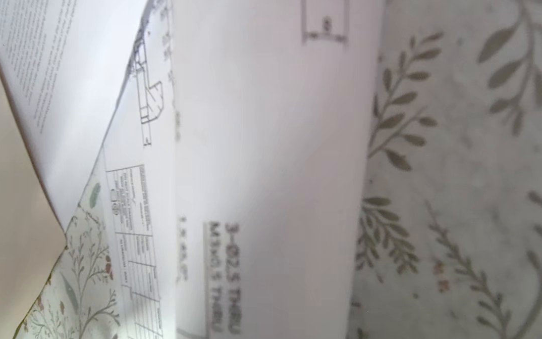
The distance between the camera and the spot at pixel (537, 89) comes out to 7.1 centimeters.
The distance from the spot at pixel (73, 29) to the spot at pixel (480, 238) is 20.4 centimeters.
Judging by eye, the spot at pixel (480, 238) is 7.7 centimeters from the camera.
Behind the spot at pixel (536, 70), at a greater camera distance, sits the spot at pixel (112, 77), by 9.3 centimeters.
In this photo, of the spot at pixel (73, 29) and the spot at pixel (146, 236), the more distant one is the spot at pixel (73, 29).
